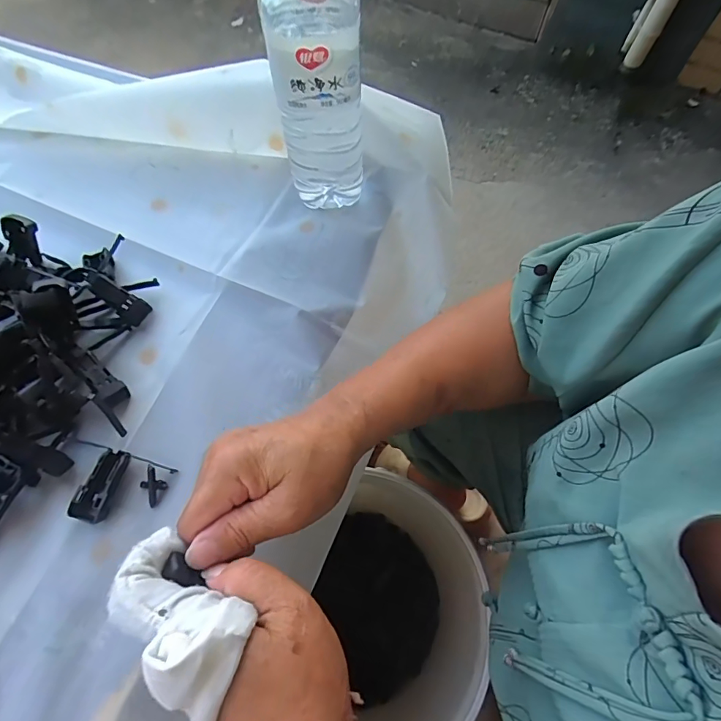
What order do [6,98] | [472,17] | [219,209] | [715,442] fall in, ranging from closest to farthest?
[715,442] → [219,209] → [6,98] → [472,17]

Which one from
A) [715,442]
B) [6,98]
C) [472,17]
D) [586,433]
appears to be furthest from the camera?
[472,17]

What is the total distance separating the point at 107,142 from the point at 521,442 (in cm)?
48.1

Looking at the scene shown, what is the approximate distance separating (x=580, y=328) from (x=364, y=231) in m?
0.196

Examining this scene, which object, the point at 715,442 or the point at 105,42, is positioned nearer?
the point at 715,442

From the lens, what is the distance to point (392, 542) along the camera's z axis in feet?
2.224

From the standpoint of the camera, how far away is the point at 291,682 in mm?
183

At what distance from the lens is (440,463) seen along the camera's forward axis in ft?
1.553

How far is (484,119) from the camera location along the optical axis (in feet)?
4.012

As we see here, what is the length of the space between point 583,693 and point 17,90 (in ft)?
2.277

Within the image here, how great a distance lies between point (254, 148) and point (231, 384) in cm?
22.7

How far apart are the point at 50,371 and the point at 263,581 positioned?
204 millimetres

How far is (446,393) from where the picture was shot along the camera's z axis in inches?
11.71

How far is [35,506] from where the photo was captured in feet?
0.993

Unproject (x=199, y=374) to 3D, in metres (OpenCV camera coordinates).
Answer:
(-0.124, 0.011, 0.340)

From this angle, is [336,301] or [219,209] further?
[219,209]

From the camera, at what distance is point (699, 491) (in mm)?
198

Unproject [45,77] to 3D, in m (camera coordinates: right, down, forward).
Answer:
(-0.328, -0.295, 0.461)

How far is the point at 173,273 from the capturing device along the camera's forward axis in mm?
369

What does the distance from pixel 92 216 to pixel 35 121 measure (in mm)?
123

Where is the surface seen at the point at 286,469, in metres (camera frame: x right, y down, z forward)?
(-0.039, 0.057, 0.230)

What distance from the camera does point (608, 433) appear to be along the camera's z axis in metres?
0.240

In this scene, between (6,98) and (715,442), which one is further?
(6,98)
